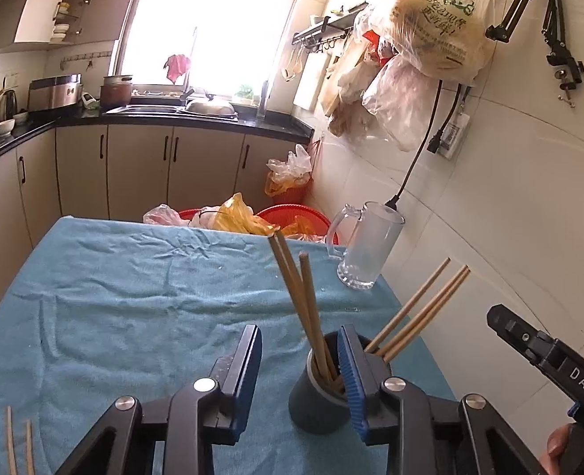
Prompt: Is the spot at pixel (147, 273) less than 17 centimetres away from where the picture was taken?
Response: no

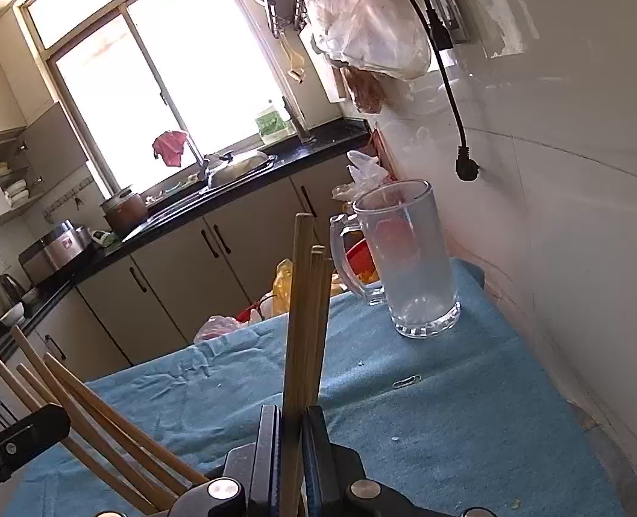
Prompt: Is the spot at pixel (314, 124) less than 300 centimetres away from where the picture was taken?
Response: yes

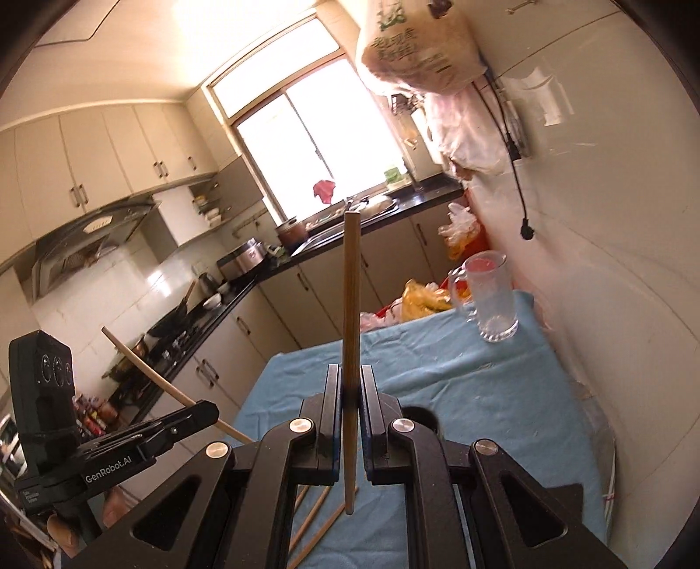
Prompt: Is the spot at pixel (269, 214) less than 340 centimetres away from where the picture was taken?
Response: yes

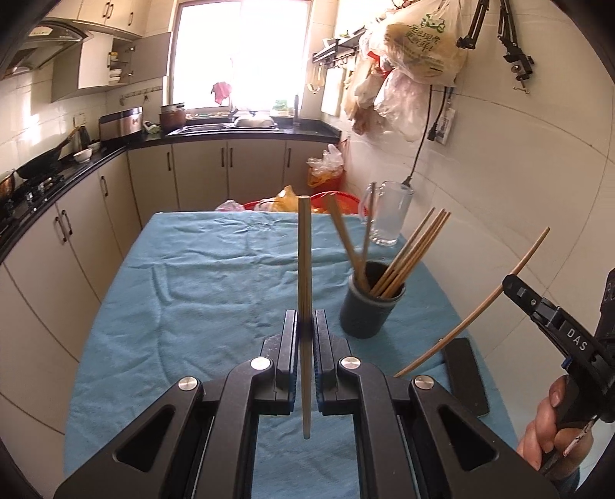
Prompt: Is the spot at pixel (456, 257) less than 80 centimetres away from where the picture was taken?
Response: yes

